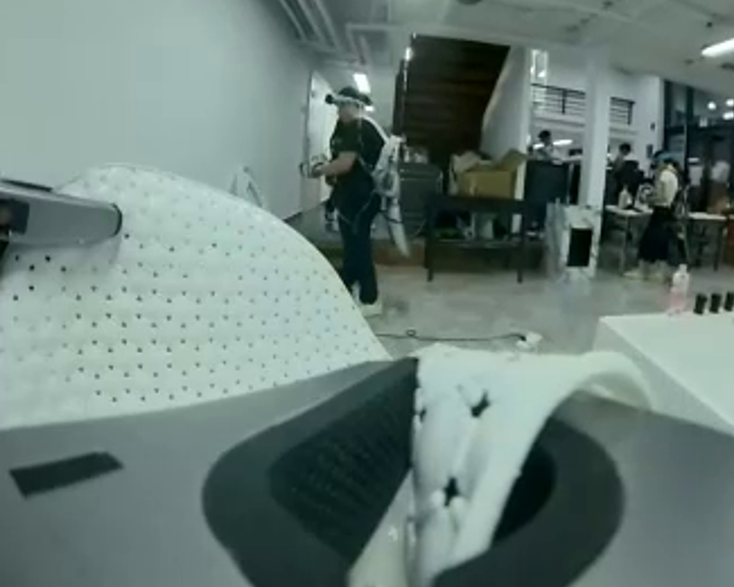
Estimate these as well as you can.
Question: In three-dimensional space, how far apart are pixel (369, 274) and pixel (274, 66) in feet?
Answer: Around 7.8 feet.

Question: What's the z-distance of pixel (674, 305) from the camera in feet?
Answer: Around 3.5 feet.

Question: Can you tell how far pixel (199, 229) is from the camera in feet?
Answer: Around 0.9 feet.

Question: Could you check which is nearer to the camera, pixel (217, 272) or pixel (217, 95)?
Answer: Pixel (217, 272).

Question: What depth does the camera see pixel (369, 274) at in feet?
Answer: Around 8.3 feet.

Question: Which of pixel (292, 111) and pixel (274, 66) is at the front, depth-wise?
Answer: Pixel (274, 66).

